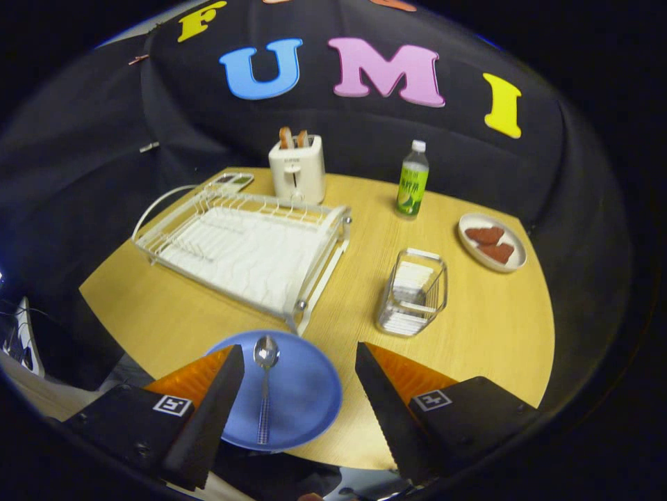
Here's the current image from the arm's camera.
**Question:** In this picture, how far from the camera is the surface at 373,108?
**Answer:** 558 mm

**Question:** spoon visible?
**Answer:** yes

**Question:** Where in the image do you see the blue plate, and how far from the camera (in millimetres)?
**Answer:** 301,403, 218 mm

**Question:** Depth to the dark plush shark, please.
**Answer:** no dark plush shark in view

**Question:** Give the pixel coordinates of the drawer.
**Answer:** not in the image

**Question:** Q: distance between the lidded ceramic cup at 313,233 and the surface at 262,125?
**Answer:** not found

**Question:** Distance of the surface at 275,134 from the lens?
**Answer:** 693 mm

